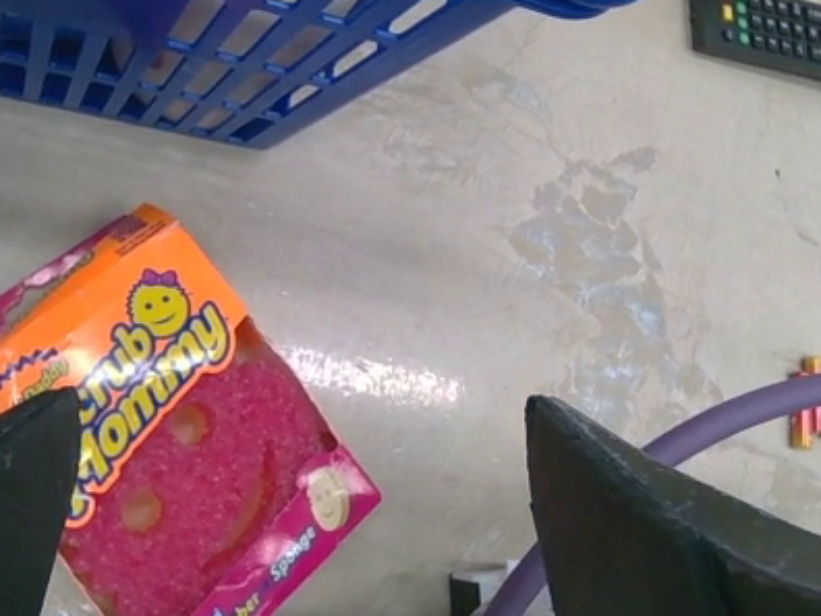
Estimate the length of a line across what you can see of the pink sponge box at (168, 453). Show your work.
Actual size ≈ 15.3 cm
Endpoints: (29, 279), (284, 598)
Size in the image = √((284 − 29)² + (598 − 279)²) = 408 px
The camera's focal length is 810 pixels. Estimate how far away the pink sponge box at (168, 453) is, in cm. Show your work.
Distance = focal length × actual size ÷ size in the image = 810 × 15.3 ÷ 408 = 30.4 cm
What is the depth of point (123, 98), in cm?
30.3
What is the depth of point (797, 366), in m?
0.466
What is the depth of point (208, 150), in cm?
35.4
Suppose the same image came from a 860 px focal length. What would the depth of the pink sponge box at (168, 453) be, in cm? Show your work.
Distance = focal length × actual size ÷ size in the image = 860 × 15.3 ÷ 408 = 32.2 cm
